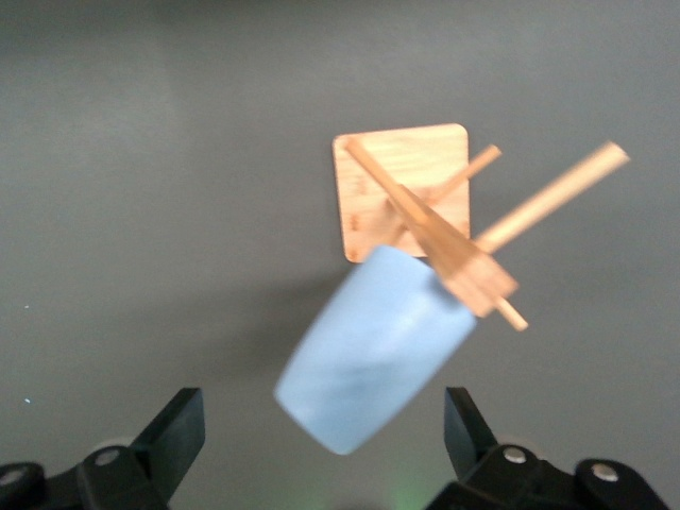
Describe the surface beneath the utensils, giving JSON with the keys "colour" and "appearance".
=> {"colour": "grey", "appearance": "plain and mostly bare"}
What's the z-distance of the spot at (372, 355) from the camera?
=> 21.8 centimetres.
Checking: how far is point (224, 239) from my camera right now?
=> 54.2 centimetres.
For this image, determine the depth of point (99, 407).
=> 61.0 centimetres.
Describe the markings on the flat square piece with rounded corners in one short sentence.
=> It has a wood grain with a few darker brown spots.
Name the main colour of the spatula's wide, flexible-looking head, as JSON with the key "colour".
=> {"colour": "light blue"}
